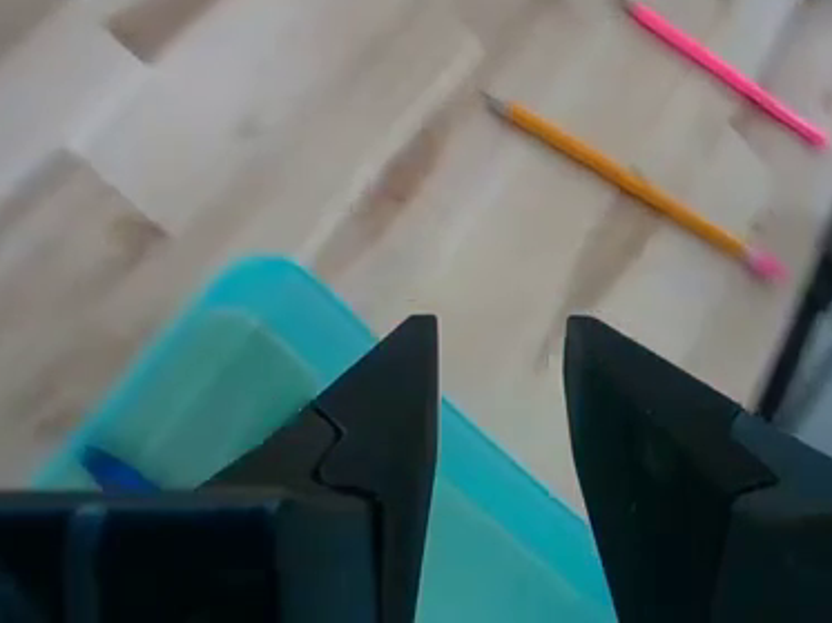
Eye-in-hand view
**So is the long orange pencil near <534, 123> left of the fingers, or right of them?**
Right

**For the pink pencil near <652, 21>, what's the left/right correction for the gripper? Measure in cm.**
Right 9.6 centimeters

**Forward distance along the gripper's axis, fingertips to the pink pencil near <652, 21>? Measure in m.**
About 0.296 meters

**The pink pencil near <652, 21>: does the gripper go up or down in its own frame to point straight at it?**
Up

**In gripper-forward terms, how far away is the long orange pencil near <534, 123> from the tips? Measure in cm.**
About 22.9 centimeters

